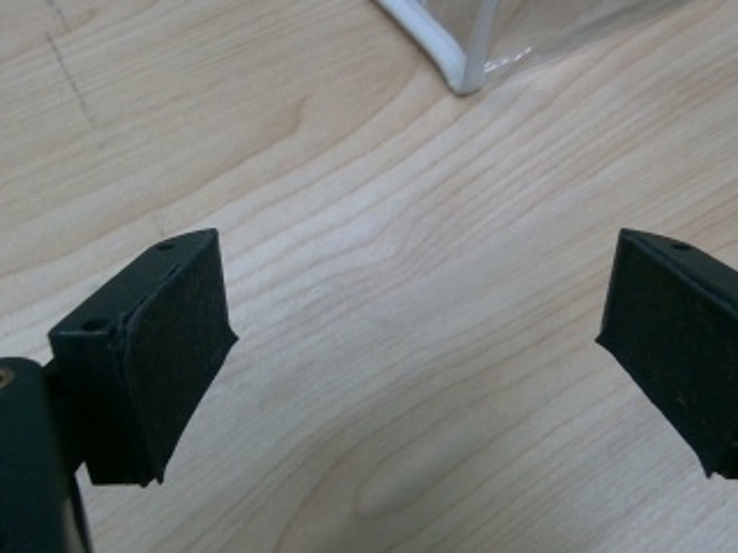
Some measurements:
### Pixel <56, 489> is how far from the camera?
Roughly 2 inches.

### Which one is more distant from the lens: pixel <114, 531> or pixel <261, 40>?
Pixel <261, 40>.

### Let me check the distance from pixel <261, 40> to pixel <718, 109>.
Roughly 7 inches.

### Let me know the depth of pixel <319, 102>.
Roughly 7 inches.

